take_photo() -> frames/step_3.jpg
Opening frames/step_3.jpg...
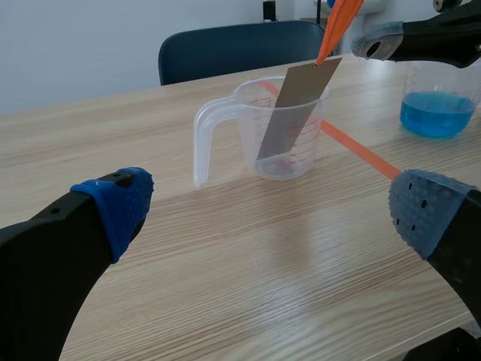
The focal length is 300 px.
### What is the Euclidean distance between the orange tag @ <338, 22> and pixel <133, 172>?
6.4 inches.

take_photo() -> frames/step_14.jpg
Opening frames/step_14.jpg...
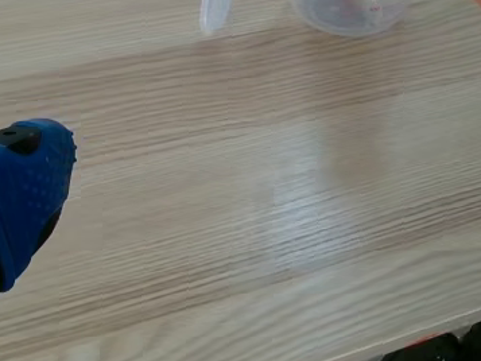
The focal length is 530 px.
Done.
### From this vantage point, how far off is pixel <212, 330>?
8.5 inches.

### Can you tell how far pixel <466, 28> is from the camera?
13.4 inches.

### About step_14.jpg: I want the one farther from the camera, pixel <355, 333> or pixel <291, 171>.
Pixel <291, 171>.

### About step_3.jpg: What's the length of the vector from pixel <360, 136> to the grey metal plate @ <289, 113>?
6.8 inches.

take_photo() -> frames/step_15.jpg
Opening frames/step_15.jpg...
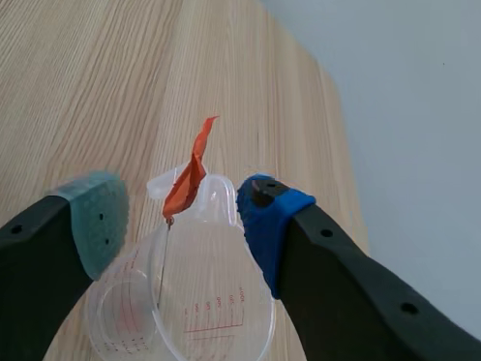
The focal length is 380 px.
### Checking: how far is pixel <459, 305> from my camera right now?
38.1 inches.

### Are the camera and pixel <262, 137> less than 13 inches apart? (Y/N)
N.

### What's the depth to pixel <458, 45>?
33.4 inches.

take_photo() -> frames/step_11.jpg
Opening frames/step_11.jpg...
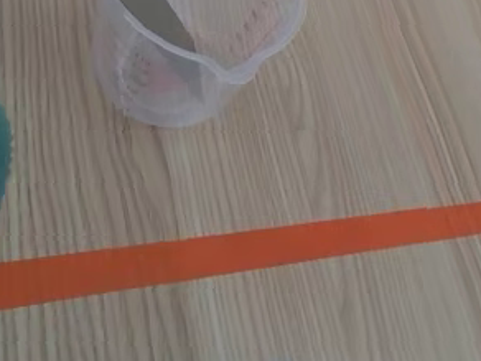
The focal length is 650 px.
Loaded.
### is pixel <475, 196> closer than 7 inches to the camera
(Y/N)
N.

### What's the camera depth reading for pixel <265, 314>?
13.0 inches.

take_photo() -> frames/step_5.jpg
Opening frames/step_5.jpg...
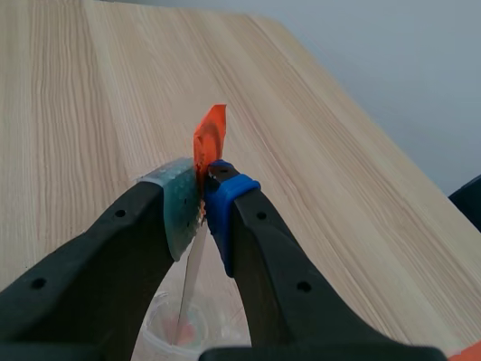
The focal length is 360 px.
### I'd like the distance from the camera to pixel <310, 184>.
16.6 inches.

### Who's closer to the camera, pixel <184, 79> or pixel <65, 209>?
Pixel <65, 209>.

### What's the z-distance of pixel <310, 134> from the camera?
19.6 inches.

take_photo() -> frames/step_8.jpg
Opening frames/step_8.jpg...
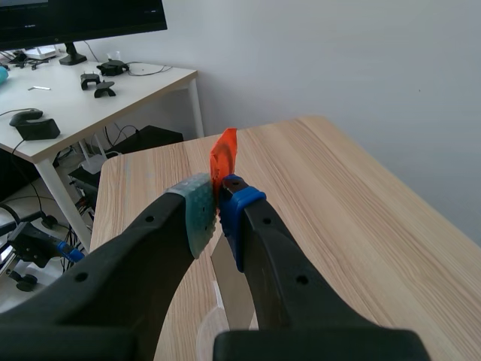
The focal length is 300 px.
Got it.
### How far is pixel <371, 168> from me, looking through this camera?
25.1 inches.

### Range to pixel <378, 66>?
34.3 inches.

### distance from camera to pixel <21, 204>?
71.3 inches.

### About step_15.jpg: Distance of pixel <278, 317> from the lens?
14.6 inches.

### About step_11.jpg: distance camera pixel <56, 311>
11.8 inches.

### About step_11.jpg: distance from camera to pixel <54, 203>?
12.5 inches.

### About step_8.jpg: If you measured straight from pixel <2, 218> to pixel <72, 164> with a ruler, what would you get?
23.7 inches.

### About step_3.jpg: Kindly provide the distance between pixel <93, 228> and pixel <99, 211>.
0.2 inches.

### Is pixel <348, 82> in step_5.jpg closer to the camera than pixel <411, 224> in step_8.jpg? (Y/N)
N.

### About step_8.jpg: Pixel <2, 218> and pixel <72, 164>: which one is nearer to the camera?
Pixel <2, 218>.

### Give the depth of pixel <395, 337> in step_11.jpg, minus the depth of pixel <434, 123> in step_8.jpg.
-20.6 inches.

